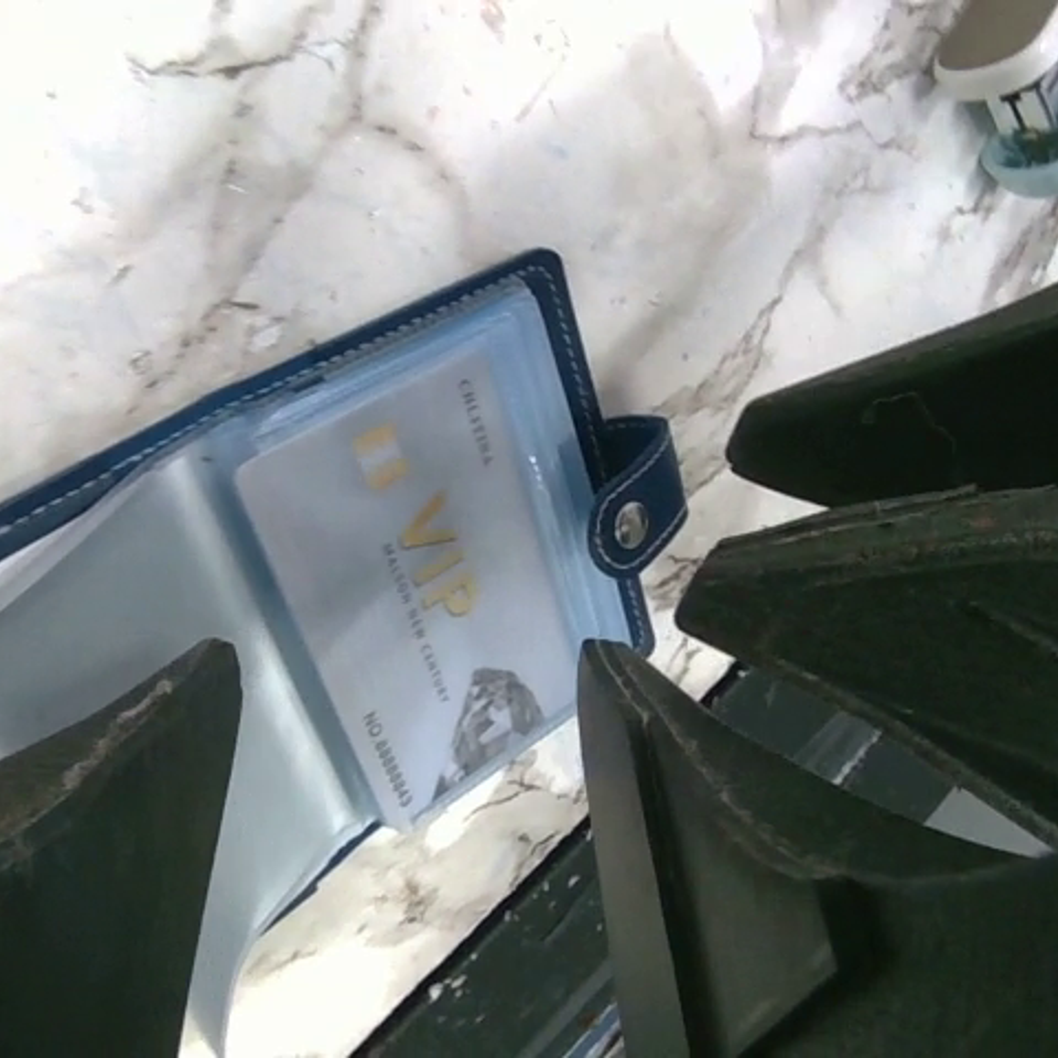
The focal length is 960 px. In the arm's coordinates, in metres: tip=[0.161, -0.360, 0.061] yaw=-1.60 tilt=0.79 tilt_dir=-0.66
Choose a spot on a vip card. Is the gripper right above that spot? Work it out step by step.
Vip card: at (441, 574)
Spot straight below the gripper: (316, 596)
Error right in the image ≈ 0.027 m
Error up in the image ≈ 0.001 m
Image right, in the arm's axes = (cos(yaw), sin(yaw)) = (cos(-1.60), sin(-1.60)) = (-0.029, -1.000)
Image up, in the arm's axes = (-sin(yaw), cos(yaw)) = (1.000, -0.029)
Move = error right * image right + error up * image up = 0.027 * (-0.029, -1.000) + 0.001 * (1.000, -0.029) = (0.000, -0.027) m
Goal = tip + move = (0.161, -0.360) + (0.000, -0.027) = (0.161, -0.387) m
Length of the move = sqrt(0.000^2 + (-0.027)^2) = 0.027 m
Lined up (within 0.02 m)? 0.027 >= 0.02, so no
